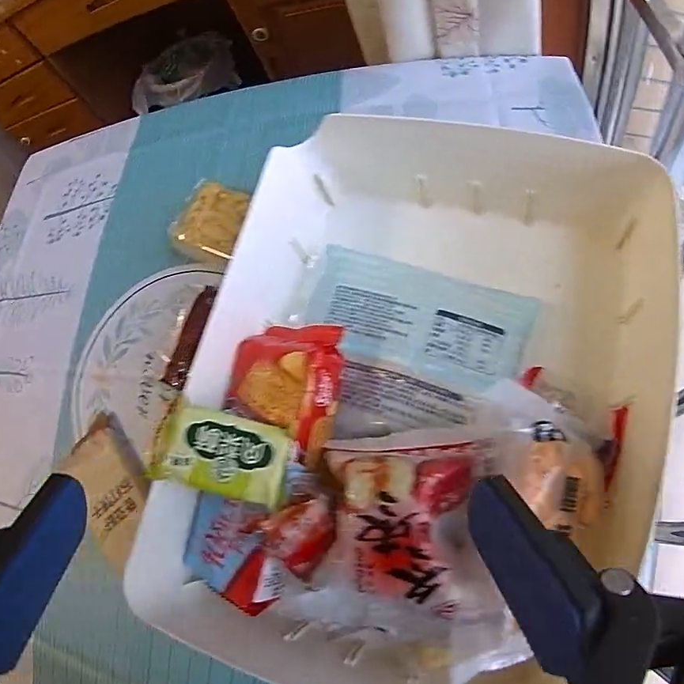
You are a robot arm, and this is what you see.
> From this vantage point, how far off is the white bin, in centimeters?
about 28.6 centimetres
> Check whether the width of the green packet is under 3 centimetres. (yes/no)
no
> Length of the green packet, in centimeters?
about 6.4 centimetres
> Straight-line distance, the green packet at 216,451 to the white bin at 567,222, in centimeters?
about 27.5 centimetres
